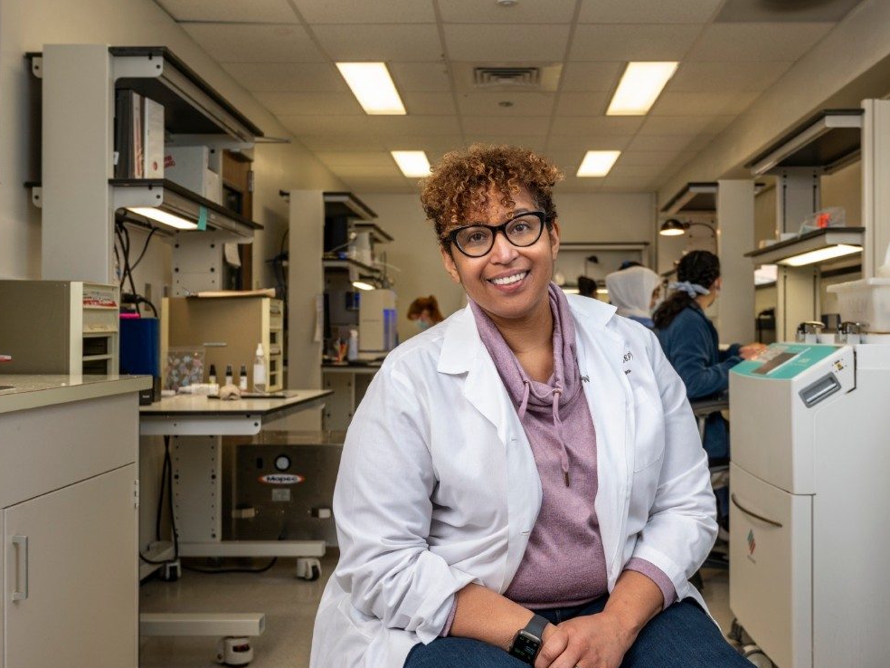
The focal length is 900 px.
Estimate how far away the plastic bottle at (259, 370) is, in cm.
371.3
